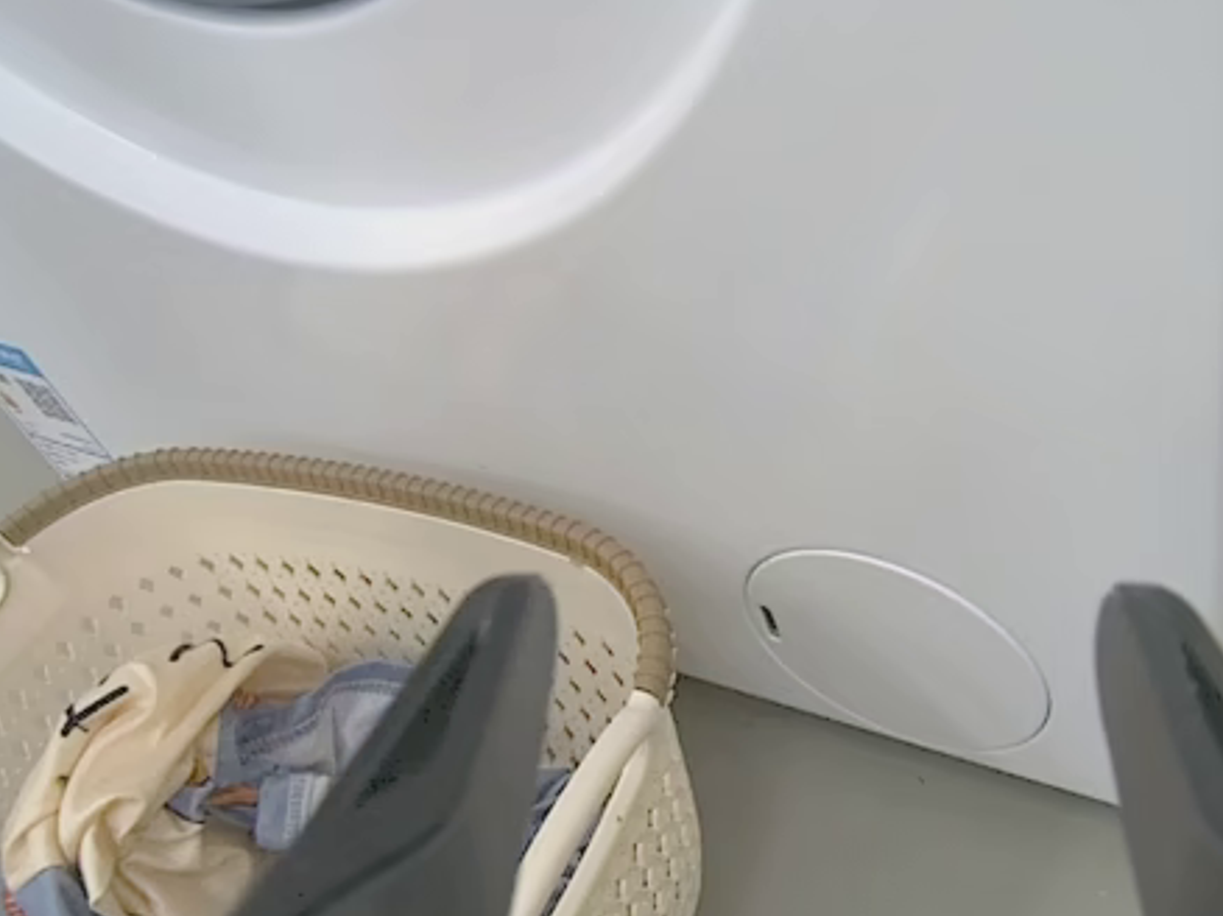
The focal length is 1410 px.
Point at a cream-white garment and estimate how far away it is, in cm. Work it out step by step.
Pixel: (154, 867)
Edges: (103, 914), (210, 644)
Apparent span = sqrt((210 - 103)**2 + (914 - 644)**2) = 290 px
Physical span ~ 8.0 cm
Distance from the camera = focal length * physical span / apparent span = 1410 * 8.0 / 290 = 38.9 cm
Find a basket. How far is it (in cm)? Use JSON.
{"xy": [328, 554], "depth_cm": 48.4}
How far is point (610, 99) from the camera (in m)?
0.330
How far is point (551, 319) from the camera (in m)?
0.384
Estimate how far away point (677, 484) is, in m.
0.412
